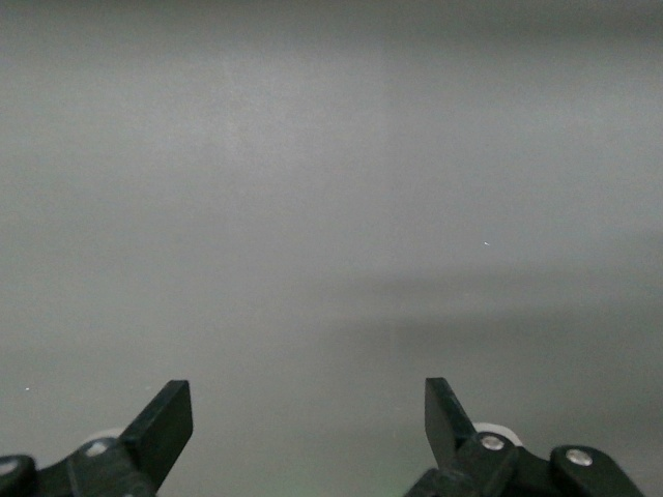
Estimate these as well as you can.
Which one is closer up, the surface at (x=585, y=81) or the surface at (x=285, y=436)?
the surface at (x=585, y=81)
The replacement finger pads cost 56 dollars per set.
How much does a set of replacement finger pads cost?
A set of replacement finger pads costs 56 dollars.
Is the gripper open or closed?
Open
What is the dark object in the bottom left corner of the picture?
A black gripper finger
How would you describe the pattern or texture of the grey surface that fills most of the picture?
It is plain and mostly smooth, with soft shadows and a few tiny white specks.
